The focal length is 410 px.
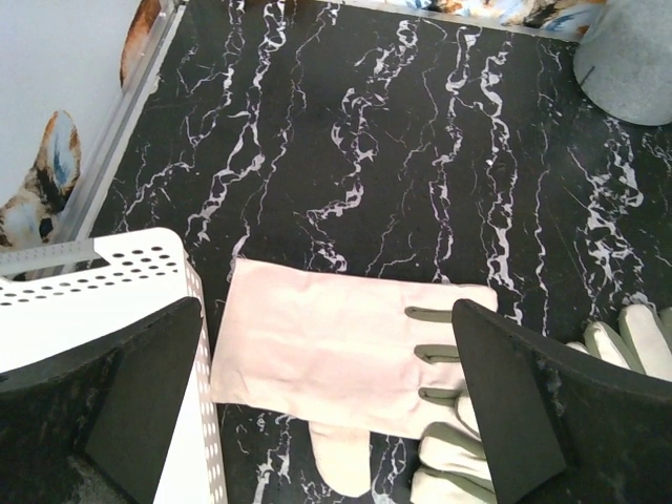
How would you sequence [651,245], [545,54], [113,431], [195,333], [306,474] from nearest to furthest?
[113,431] → [195,333] → [306,474] → [651,245] → [545,54]

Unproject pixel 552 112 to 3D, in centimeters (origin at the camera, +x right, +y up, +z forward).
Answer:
(25.1, 15.9, 45.5)

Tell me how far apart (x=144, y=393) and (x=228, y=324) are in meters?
0.247

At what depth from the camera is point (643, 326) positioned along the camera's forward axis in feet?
1.186

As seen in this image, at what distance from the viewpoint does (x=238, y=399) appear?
32.5cm

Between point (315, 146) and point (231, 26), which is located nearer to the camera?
point (315, 146)

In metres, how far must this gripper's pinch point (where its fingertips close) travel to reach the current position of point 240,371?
0.210

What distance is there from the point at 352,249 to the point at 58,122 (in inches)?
12.96

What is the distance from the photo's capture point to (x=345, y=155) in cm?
43.1

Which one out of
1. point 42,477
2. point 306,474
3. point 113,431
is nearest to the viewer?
point 42,477

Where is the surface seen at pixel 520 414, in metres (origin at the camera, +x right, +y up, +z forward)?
(0.046, -0.038, 0.097)

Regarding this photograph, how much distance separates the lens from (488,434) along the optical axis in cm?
11.6

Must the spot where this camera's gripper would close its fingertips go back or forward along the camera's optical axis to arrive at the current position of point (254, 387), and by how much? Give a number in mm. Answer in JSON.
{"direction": "forward", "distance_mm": 179}

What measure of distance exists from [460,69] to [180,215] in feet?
1.161

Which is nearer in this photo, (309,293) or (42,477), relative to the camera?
(42,477)

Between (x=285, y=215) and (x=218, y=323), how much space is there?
121 millimetres

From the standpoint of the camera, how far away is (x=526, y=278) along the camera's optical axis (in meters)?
0.387

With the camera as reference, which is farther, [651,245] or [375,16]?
[375,16]

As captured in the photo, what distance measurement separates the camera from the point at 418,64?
475 millimetres

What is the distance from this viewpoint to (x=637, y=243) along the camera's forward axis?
40.2 cm

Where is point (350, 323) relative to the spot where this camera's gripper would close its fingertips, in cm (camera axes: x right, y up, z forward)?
(2.0, -4.1, 21.1)

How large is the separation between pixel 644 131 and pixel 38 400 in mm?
572

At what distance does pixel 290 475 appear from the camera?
32.8 cm

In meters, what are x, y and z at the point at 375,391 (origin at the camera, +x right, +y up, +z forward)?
(0.039, -0.110, 0.334)

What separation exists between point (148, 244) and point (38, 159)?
0.198 meters

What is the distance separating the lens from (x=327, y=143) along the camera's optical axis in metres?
0.436

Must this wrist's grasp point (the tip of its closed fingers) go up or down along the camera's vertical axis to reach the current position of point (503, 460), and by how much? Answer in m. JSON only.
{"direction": "down", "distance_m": 0.035}
